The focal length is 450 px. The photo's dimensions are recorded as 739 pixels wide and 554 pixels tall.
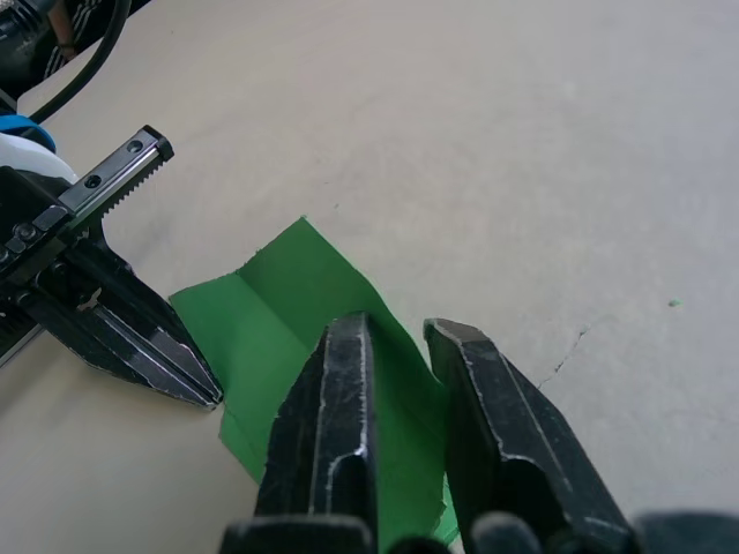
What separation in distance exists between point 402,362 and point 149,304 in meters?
0.098

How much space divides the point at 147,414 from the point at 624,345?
0.488ft

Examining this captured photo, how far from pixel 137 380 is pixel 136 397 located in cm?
2.0

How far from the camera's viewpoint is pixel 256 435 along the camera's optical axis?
0.133 m

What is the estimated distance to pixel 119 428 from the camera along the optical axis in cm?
15.6

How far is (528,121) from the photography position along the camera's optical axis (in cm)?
15.7

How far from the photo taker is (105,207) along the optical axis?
6.10 inches

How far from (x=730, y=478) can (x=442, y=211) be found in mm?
101

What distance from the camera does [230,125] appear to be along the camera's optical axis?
0.241 m

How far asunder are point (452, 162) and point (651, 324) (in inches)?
3.38

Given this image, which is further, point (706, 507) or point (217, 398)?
point (217, 398)

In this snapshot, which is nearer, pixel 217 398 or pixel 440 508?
pixel 440 508

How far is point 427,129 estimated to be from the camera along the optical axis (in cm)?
17.6

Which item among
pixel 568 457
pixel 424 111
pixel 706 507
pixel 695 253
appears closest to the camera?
pixel 568 457

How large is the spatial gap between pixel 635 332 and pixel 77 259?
0.562 ft

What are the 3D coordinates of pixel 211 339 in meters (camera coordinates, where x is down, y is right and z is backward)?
(0.022, -0.053, -0.151)

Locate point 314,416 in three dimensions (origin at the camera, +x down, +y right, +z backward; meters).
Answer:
(0.020, -0.008, -0.064)

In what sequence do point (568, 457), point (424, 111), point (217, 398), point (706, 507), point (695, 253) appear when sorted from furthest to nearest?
1. point (424, 111)
2. point (217, 398)
3. point (695, 253)
4. point (706, 507)
5. point (568, 457)

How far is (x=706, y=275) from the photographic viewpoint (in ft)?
0.353

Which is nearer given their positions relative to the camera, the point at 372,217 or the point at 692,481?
the point at 692,481

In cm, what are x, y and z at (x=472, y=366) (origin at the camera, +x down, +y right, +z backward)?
(1.5, 1.7, -7.4)

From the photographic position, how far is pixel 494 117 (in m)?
0.165

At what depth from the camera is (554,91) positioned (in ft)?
0.519
